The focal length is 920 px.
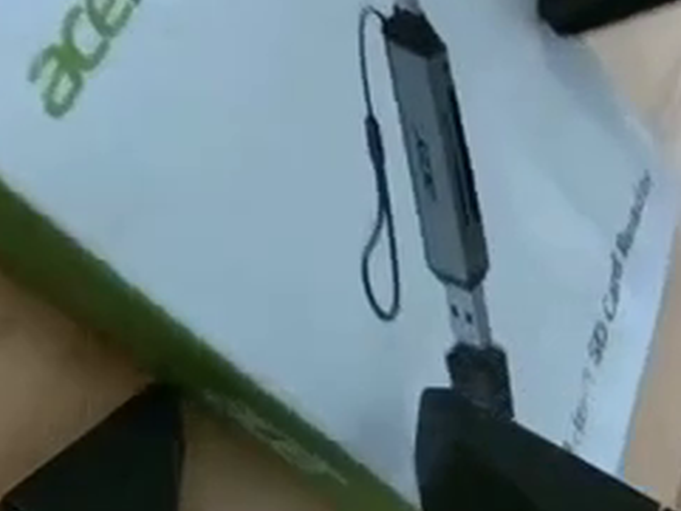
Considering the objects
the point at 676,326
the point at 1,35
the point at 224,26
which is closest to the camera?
the point at 1,35

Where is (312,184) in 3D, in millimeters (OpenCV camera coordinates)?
(-4, -9, 115)

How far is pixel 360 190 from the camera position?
11.9cm

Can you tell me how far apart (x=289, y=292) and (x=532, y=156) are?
5.4 cm

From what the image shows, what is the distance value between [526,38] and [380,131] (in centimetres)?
3.8

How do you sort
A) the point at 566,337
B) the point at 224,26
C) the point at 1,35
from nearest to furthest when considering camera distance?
the point at 1,35
the point at 224,26
the point at 566,337

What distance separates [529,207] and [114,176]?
2.76 inches

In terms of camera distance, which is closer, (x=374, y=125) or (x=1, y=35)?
(x=1, y=35)

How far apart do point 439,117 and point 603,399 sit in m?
0.05

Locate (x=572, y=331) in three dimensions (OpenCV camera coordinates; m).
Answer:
(0.035, 0.012, 0.146)

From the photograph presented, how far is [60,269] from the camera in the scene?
0.294 feet

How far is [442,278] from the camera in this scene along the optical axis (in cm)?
12.5

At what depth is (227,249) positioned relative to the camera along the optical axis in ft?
0.34

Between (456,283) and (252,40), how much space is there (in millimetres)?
43

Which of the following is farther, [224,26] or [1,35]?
[224,26]

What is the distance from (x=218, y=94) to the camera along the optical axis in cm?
10.8

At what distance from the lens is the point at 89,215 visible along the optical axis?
0.09 metres

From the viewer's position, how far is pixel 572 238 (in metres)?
0.15

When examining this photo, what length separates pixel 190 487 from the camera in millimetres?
106

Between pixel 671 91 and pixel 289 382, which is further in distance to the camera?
pixel 671 91

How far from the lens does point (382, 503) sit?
11.9 centimetres

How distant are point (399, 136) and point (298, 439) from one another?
0.04 metres

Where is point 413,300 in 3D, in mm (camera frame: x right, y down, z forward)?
(9, 6, 121)
